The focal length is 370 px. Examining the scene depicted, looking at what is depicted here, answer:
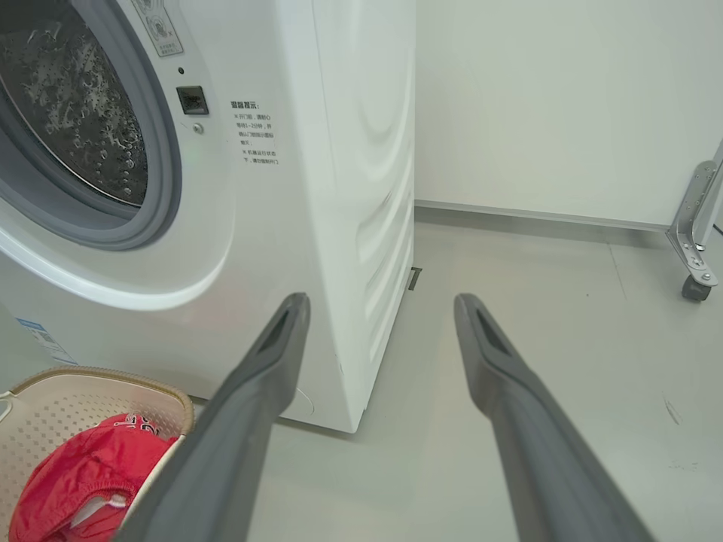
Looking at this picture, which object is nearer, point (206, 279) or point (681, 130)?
point (206, 279)

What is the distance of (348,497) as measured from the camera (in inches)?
18.32

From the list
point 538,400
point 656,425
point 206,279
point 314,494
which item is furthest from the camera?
point 656,425

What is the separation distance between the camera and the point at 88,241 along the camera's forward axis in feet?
1.394

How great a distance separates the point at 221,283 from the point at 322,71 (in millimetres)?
222

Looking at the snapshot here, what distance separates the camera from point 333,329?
376mm

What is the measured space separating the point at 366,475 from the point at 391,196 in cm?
38.6

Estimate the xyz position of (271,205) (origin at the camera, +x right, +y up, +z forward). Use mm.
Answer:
(-73, 52, 297)

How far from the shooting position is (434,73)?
2.412ft

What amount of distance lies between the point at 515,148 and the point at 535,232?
0.785ft

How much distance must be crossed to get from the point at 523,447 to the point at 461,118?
32.15 inches

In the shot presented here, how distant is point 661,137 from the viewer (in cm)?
68.0

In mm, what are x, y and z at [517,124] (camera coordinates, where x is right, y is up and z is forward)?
(319, 302, 751)

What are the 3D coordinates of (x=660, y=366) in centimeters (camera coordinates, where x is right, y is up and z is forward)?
(49.3, -15.9, 59.2)

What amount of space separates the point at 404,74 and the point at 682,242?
2.292 feet

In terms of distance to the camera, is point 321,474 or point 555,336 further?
point 555,336

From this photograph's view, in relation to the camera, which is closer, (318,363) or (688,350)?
(318,363)

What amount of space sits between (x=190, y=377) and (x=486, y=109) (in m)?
0.730

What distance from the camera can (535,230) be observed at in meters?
0.924

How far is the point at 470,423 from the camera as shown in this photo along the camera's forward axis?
537 mm

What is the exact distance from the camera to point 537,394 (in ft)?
0.234

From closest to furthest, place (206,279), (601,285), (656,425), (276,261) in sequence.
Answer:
(276,261) → (206,279) → (656,425) → (601,285)

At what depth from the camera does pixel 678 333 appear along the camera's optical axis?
0.644 metres
